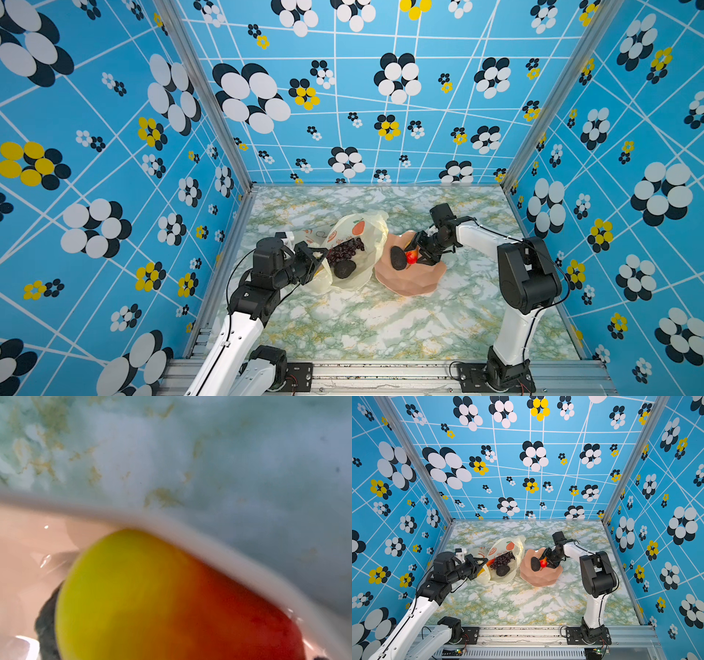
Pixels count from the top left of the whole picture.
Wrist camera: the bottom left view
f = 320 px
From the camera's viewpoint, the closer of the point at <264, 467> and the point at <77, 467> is the point at <264, 467>.
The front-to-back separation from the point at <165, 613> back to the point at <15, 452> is 9.7 centimeters.
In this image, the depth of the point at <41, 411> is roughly 13.8 centimeters.
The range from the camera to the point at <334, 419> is 6.5 centimeters.
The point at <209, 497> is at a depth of 10.2 centimeters.
